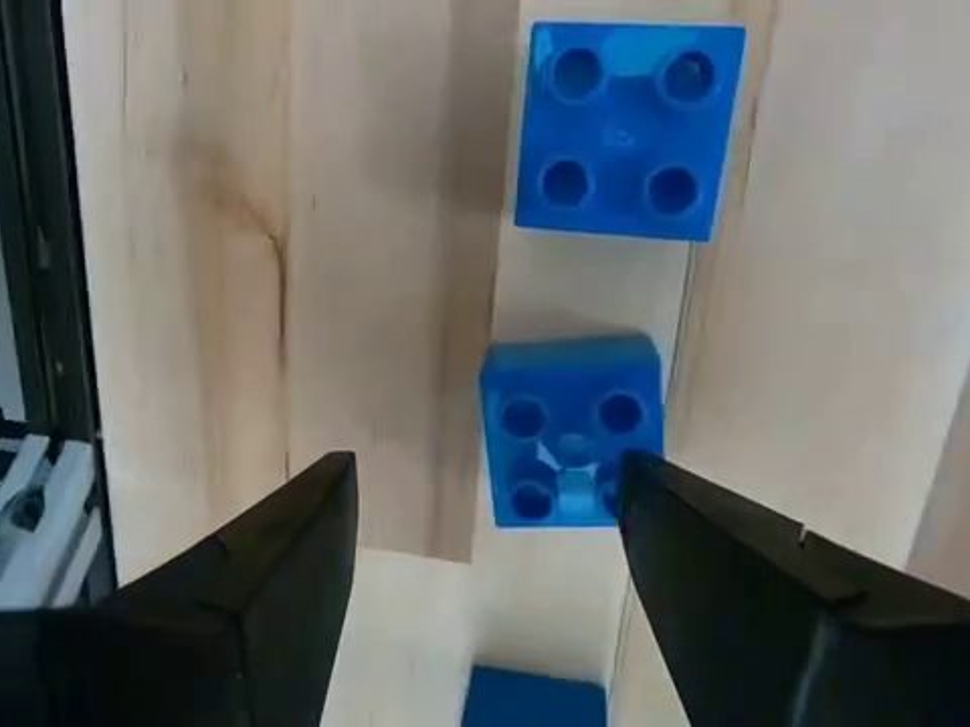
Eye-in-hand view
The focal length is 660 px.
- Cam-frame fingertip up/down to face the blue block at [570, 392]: Up
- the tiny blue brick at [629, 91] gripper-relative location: Right: 0.018 m, up: 0.060 m, forward: 0.010 m
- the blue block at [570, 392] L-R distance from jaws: Right: 0.013 m
